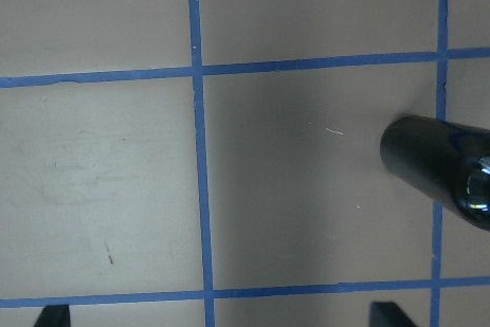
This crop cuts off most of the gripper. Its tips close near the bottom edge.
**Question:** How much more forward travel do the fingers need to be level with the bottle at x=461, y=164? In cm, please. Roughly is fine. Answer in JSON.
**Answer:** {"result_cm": 19}

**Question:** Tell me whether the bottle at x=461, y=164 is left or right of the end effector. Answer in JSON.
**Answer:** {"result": "right"}

